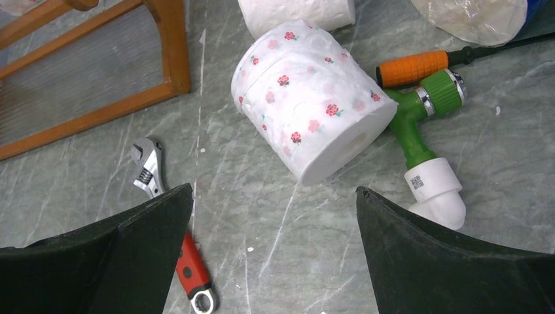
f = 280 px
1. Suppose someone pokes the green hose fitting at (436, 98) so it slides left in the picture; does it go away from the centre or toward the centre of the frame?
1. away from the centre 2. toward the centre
2
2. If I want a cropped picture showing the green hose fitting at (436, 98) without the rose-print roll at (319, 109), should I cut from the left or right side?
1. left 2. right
1
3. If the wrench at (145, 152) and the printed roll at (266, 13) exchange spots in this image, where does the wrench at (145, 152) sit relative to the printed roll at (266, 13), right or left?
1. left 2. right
2
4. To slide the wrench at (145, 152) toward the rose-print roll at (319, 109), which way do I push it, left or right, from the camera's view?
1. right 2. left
1
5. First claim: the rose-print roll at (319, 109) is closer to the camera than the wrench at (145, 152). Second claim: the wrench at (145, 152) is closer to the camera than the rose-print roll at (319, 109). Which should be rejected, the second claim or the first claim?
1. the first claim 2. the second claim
2
